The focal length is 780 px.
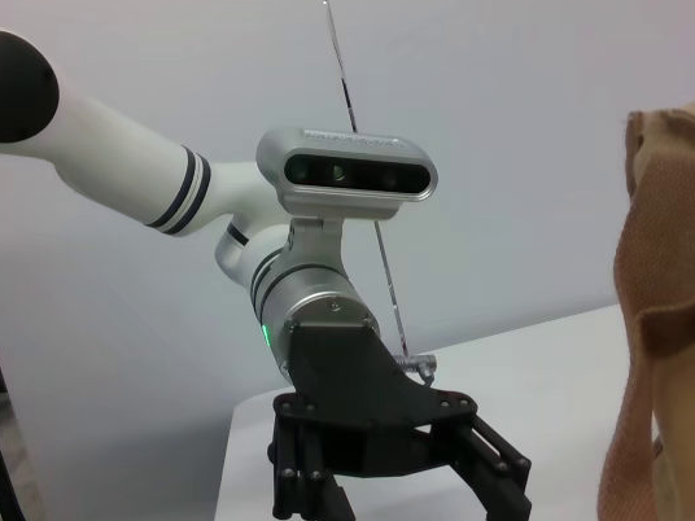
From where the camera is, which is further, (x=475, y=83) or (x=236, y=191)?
(x=475, y=83)

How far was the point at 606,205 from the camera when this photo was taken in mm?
864

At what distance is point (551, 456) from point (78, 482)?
1.778 ft

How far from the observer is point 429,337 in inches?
34.54

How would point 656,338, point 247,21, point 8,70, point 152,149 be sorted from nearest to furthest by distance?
point 656,338 < point 8,70 < point 152,149 < point 247,21

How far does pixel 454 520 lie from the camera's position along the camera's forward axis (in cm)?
53.5

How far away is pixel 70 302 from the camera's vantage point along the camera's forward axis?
834mm

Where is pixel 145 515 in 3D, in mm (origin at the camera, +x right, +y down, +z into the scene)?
(-225, 285, 889)

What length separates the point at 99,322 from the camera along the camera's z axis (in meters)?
0.840

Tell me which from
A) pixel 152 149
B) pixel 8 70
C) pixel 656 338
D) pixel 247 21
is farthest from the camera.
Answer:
pixel 247 21

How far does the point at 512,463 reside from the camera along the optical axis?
373 mm

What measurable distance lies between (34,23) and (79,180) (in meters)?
0.343

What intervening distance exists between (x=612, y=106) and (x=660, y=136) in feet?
1.832

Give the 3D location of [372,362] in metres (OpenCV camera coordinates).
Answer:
(0.014, 0.055, 0.420)

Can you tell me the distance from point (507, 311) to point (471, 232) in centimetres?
10.1

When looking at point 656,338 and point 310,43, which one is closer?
point 656,338

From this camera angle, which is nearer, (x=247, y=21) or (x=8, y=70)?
(x=8, y=70)

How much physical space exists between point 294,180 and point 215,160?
0.409 metres

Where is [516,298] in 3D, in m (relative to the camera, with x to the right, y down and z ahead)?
(0.189, 0.043, 0.877)

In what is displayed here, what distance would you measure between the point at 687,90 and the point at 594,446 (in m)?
0.454

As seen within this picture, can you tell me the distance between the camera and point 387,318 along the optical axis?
0.868 metres

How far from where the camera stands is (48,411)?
33.67 inches

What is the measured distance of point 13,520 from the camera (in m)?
1.917
